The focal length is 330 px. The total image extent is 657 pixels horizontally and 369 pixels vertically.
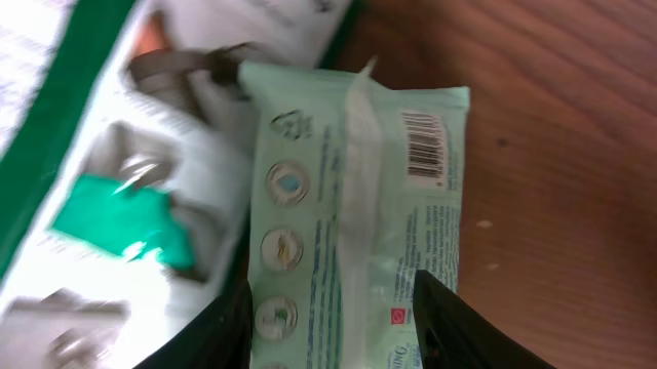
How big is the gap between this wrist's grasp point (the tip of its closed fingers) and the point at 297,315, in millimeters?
9

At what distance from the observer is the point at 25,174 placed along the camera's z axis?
10.0 centimetres

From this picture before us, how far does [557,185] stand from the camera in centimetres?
14.5

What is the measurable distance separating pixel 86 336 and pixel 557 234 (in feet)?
0.59

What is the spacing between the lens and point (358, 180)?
0.312 feet

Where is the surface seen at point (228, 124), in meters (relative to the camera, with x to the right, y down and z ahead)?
(-0.032, -0.019, 0.110)

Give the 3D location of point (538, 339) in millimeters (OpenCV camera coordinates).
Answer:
(90, 66, 139)

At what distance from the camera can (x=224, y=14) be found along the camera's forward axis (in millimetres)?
110

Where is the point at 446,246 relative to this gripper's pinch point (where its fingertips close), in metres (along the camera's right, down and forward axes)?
(0.039, -0.014, 0.013)

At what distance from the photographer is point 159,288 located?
0.331 feet

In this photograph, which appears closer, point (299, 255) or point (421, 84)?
point (299, 255)

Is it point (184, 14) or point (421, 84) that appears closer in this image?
point (184, 14)

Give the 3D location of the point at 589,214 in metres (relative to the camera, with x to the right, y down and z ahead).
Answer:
(0.118, 0.014, 0.147)

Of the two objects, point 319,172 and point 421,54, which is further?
point 421,54

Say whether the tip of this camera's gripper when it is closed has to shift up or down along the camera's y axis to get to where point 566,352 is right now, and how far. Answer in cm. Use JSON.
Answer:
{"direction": "down", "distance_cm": 3.7}

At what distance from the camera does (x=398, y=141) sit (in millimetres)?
101

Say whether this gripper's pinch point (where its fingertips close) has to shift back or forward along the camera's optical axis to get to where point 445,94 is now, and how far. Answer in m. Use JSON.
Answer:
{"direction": "forward", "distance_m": 0.024}

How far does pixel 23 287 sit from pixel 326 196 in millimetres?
93

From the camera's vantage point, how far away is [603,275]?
0.15 metres

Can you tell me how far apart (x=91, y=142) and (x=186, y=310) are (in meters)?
0.06

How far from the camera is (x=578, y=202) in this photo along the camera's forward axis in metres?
0.15

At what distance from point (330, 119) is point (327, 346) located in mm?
63

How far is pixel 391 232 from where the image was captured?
9.9cm

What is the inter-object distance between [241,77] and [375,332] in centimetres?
8.9
